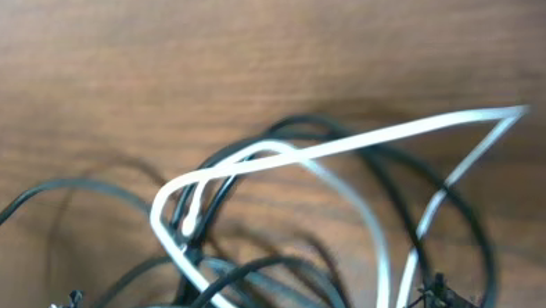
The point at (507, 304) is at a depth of 18.5 centimeters.
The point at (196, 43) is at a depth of 27.6 centimeters.
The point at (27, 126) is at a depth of 30.4 centimeters.
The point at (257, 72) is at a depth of 25.6 centimeters.
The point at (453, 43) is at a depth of 22.4 centimeters.
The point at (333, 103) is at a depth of 23.6 centimeters.
